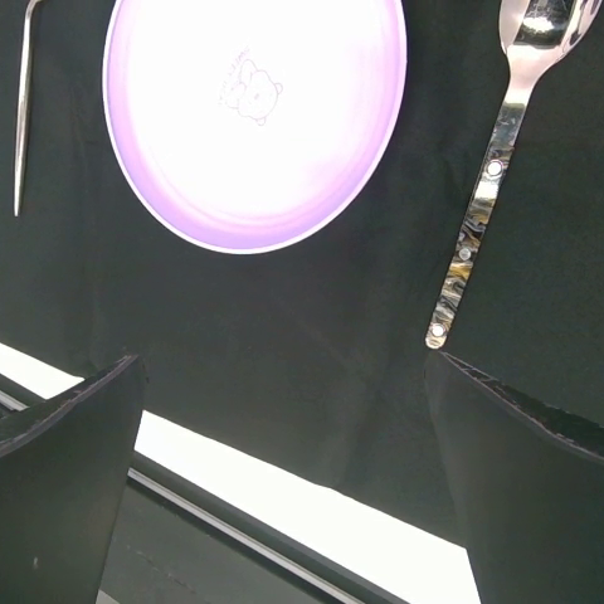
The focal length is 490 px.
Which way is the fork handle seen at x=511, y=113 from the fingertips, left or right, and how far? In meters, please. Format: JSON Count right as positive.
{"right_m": 0.119}
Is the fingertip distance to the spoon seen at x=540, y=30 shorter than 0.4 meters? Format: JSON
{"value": true}
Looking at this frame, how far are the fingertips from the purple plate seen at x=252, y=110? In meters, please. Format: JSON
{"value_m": 0.223}
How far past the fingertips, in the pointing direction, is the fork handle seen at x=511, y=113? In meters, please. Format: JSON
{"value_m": 0.163}
